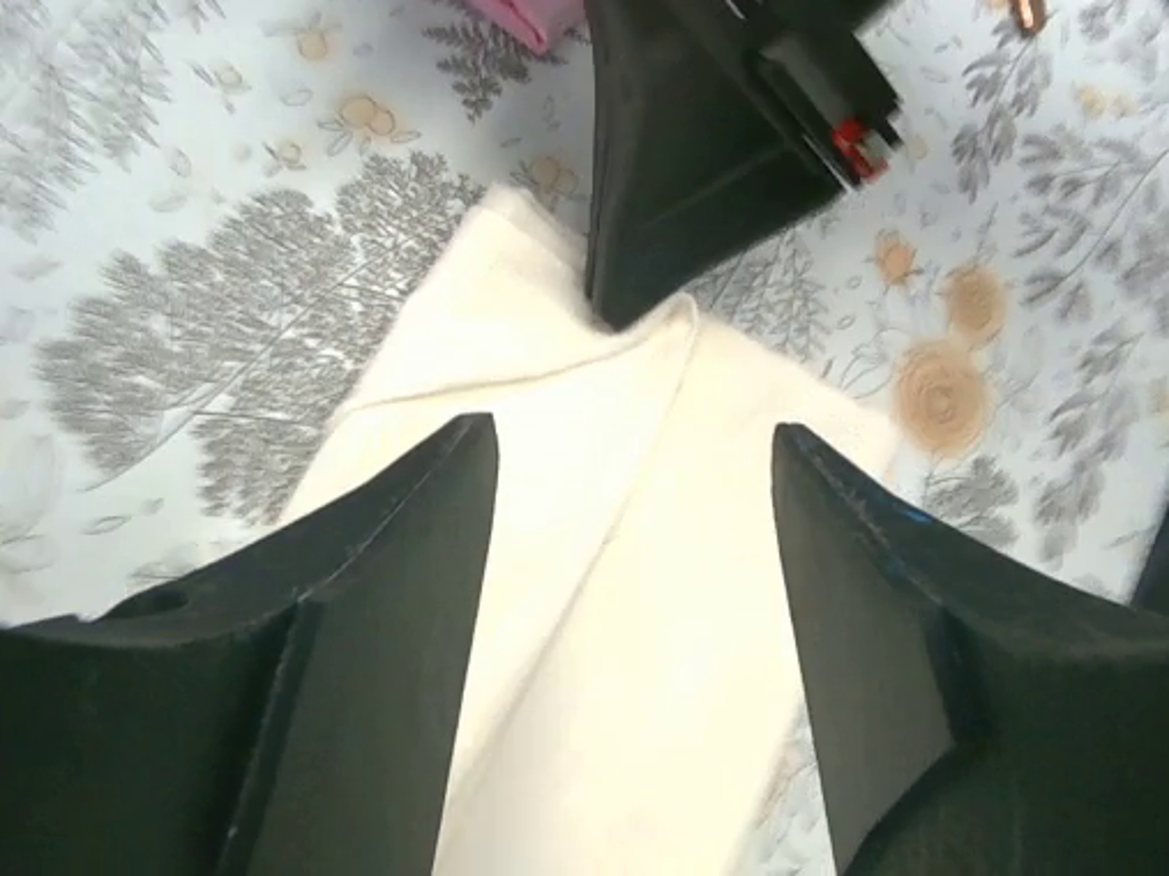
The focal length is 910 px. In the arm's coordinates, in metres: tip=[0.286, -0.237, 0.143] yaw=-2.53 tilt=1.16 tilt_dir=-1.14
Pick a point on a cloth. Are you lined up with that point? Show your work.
Cloth: pixel (635, 678)
Where the gripper would land if lowered straight down: (473, 488)
Error right in the picture: about 0.051 m
Error up in the picture: about -0.056 m
Picture right, in the arm's axes = (cos(yaw), sin(yaw)) = (cos(-2.53), sin(-2.53)) = (-0.819, -0.574)
Picture up, in the arm's axes = (-sin(yaw), cos(yaw)) = (0.574, -0.819)
Move = error right * picture right + error up * picture up = 0.051 * (-0.819, -0.574) + (-0.056) * (0.574, -0.819) = (-0.074, 0.017) m
Goal = tip + move = (0.286, -0.237) + (-0.074, 0.017) = (0.212, -0.220) m
Distance to move = sqrt((-0.074)^2 + 0.017^2) = 0.076 m
Lined up (within 0.02 m)? 0.076 >= 0.02, so no
